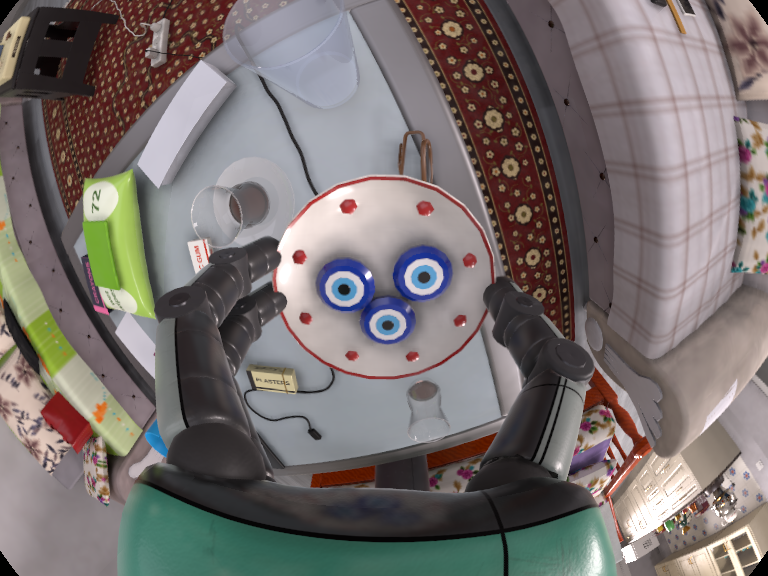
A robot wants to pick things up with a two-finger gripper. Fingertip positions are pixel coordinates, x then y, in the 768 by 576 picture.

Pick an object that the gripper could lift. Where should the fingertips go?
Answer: [[272, 355], [276, 395]]

